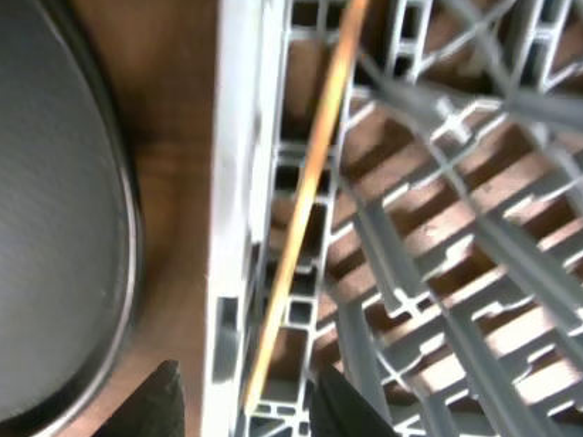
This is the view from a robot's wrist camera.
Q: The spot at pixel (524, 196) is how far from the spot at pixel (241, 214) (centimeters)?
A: Around 14 centimeters, point to point.
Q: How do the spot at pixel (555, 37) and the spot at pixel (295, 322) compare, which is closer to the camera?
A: That's the spot at pixel (555, 37).
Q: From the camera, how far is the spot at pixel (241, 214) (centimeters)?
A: It's 12 centimeters away.
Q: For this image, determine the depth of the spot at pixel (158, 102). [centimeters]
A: It's about 21 centimeters away.
